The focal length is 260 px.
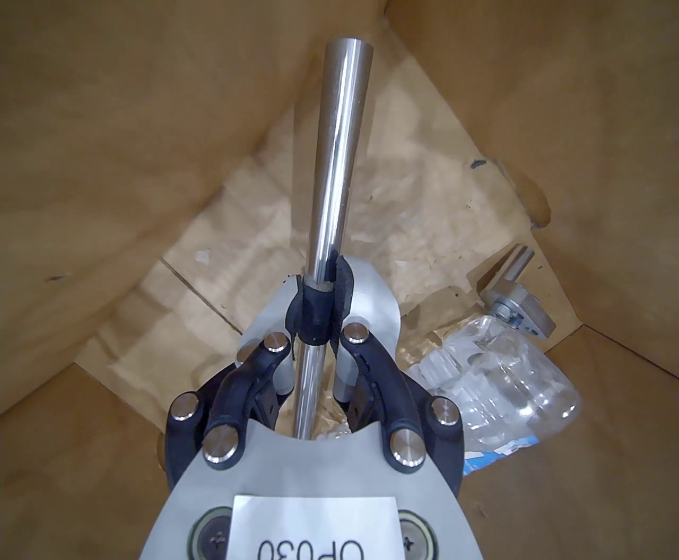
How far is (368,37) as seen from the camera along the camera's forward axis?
11.6 centimetres

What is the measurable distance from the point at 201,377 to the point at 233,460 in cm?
14.2

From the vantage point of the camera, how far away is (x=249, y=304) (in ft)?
0.537

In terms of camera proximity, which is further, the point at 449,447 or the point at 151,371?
the point at 151,371

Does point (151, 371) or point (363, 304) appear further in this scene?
point (151, 371)

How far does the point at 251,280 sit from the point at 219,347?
0.055m

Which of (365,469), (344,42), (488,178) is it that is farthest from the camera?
(488,178)

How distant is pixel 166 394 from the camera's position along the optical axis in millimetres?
190

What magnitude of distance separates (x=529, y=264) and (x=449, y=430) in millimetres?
129

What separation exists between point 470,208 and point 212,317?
17.0cm

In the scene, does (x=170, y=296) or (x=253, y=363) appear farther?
(x=170, y=296)

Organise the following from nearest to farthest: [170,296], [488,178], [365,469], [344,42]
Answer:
[365,469] < [344,42] < [488,178] < [170,296]

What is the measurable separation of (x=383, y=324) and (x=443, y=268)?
83mm

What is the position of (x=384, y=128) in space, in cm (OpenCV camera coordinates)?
(3.4, -7.6, 12.9)

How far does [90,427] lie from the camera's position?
172mm

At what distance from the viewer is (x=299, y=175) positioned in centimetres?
14.0

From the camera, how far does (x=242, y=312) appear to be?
0.544ft

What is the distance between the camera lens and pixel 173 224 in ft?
0.460

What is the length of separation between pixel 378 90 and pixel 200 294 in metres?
0.154

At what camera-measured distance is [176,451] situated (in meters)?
0.068

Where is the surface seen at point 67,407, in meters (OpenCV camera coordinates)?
(-0.173, 0.092, 0.171)

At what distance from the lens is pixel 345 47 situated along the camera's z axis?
85mm

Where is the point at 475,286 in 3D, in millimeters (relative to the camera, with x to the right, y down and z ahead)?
(96, 7, 151)
